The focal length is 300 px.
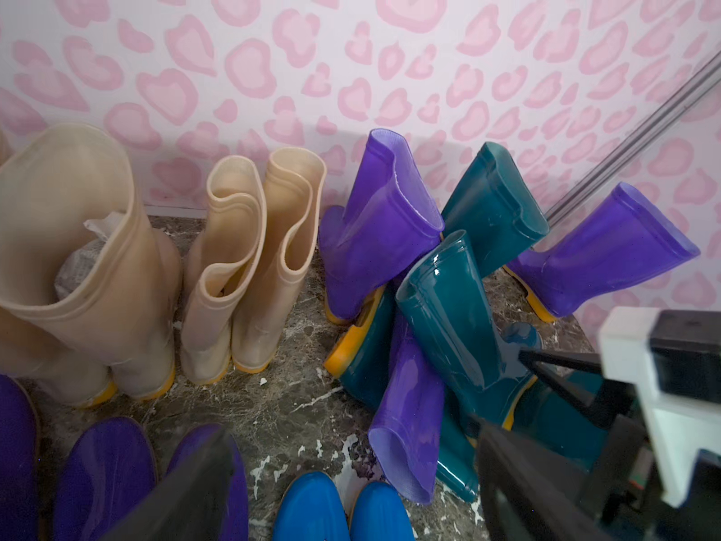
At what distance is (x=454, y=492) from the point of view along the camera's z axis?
0.44 metres

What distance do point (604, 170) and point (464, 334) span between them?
598 millimetres

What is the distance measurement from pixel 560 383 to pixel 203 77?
1.751 ft

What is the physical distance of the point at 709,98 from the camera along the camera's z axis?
23.03 inches

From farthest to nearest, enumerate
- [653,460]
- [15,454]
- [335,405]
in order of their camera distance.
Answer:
1. [335,405]
2. [15,454]
3. [653,460]

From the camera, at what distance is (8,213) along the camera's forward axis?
19.4cm

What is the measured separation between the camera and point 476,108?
549 mm

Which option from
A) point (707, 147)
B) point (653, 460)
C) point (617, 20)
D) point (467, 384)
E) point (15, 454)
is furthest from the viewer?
point (707, 147)

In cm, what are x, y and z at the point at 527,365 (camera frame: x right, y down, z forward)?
(15.1, 8.1, 27.9)

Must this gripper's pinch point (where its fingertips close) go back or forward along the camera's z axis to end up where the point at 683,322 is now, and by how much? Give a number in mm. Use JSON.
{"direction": "forward", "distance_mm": 51}

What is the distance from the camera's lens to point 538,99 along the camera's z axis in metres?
0.56

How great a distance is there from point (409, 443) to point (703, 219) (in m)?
0.72

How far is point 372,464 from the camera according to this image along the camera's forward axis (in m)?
0.42

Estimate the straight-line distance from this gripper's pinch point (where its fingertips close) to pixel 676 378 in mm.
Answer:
156

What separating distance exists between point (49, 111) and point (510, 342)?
75.1cm

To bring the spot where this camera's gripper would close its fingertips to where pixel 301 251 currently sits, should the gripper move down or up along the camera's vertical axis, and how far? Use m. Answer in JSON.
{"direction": "up", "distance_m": 0.065}

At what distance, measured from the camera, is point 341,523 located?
34.7 centimetres

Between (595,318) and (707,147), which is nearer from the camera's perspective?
(707,147)

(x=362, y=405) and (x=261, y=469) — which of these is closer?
(x=261, y=469)

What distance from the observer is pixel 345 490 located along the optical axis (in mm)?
397

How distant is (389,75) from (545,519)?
523mm

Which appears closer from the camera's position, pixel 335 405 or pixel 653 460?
pixel 653 460

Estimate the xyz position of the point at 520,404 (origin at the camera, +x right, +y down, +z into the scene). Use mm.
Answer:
(250, 196, 482)

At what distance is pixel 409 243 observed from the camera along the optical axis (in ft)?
1.14

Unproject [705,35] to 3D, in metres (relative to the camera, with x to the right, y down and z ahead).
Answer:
(0.590, -0.377, 0.533)

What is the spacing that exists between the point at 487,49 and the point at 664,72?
383 millimetres

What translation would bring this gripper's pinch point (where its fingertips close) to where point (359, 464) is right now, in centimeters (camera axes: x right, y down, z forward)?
(0.1, 20.0, 32.4)
